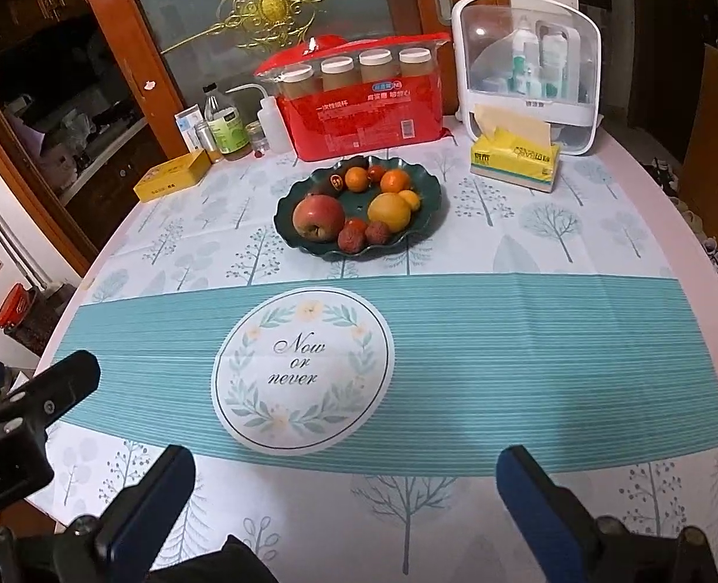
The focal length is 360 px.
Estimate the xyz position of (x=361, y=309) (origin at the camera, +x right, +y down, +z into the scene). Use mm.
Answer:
(3, 20, 396)

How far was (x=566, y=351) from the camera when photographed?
31.5 cm

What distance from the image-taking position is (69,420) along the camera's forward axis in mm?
366

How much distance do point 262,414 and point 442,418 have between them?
0.17 metres

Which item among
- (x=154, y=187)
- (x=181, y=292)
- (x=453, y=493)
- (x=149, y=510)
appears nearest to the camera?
(x=149, y=510)

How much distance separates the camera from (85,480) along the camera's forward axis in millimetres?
301

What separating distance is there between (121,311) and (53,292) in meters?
1.27

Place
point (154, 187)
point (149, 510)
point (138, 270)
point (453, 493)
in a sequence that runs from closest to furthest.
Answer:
point (149, 510) < point (453, 493) < point (138, 270) < point (154, 187)

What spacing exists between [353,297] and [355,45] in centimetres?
43.7

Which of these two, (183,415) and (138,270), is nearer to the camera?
(183,415)

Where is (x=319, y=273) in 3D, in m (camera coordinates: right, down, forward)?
(-0.049, -0.022, 0.447)

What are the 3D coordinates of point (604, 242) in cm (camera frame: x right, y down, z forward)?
(33.2, -7.9, 40.2)

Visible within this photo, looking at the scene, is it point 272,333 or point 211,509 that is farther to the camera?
point 272,333

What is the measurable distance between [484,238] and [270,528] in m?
0.41

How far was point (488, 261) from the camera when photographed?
412 millimetres

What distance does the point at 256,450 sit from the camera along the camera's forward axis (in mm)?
306

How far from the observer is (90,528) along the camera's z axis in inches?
2.17

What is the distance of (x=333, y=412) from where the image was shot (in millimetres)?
320

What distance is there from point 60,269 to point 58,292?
13.7 centimetres

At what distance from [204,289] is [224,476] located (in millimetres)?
273

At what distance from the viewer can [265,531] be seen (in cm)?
25.1

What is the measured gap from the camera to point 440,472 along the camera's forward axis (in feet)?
0.87
